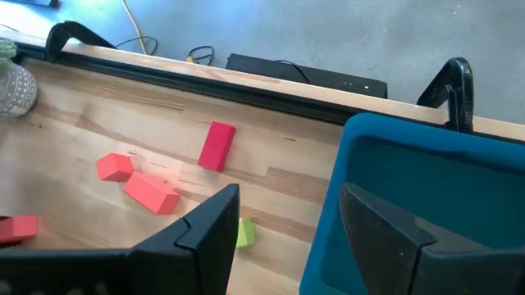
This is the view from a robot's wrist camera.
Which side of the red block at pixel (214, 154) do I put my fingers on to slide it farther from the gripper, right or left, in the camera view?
right
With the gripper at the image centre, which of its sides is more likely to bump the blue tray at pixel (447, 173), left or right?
right
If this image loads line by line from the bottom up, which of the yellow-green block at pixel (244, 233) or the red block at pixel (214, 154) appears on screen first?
the yellow-green block
